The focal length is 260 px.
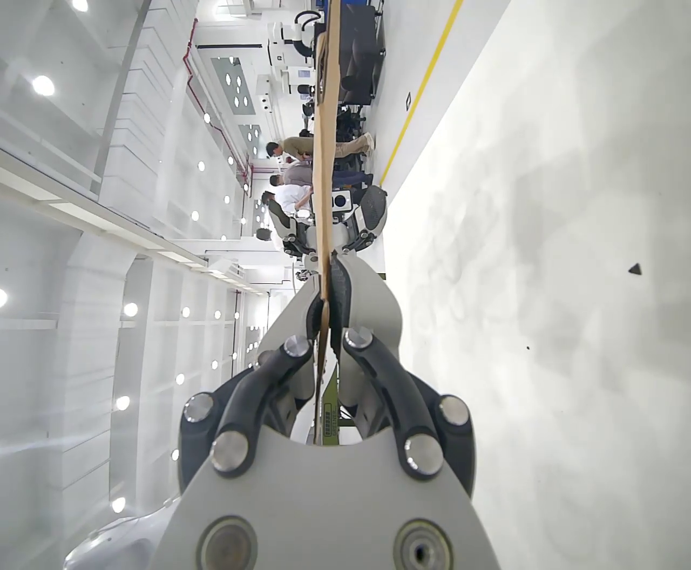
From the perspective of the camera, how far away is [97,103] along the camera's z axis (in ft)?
12.146

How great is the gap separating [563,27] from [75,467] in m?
5.418

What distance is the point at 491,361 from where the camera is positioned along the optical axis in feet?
0.948

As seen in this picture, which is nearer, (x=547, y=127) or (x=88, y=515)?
(x=547, y=127)

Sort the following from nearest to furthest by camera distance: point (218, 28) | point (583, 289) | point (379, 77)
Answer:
point (583, 289), point (379, 77), point (218, 28)

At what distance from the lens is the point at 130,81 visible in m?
3.912

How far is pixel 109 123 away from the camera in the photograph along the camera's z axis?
148.13 inches

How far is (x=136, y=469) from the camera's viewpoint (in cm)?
378.4

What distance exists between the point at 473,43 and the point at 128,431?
6.101 meters

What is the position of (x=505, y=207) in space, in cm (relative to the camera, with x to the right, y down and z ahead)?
(17.3, -7.1, 26.5)

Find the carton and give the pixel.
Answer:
[325, 135]

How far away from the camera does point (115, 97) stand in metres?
3.822

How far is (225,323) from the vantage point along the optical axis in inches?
273.88

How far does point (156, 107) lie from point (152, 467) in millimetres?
6367

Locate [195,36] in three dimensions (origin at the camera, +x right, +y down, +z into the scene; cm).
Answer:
(-335.2, -544.3, 541.8)

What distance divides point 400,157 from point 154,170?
4.446 metres

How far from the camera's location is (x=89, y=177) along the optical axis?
3.606 m

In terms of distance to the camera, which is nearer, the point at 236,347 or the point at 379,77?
the point at 379,77
